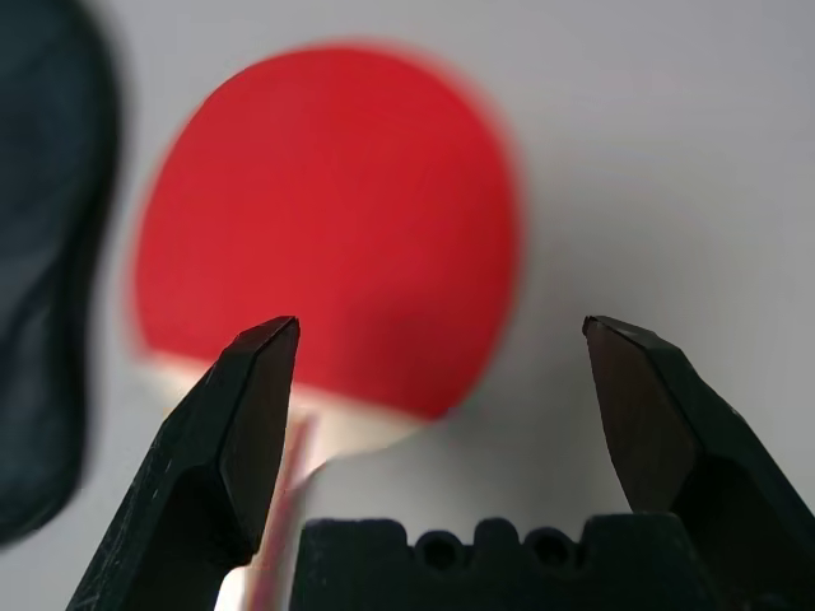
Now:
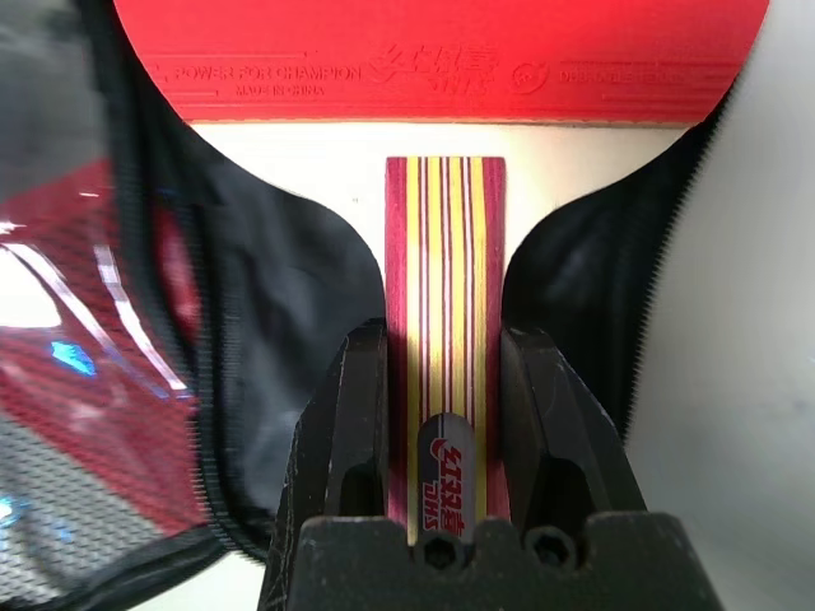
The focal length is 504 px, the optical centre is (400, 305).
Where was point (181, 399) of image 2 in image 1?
out of view
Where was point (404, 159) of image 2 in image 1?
out of view
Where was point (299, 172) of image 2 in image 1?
out of view
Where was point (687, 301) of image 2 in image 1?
[111, 307]
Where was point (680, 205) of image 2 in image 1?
[100, 250]
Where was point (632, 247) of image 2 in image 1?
[67, 281]
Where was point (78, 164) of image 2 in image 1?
out of view
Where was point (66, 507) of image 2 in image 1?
out of view
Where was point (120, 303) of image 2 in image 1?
out of view
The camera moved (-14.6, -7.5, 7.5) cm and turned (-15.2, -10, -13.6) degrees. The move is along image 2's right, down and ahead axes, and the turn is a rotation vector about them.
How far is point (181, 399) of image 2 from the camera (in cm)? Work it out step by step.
Same point in image 1: out of view, so can't triangulate
Depth ~ 15.7 cm
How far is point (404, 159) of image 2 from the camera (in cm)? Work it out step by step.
Same point in image 1: out of view, so can't triangulate
Depth ~ 11.3 cm
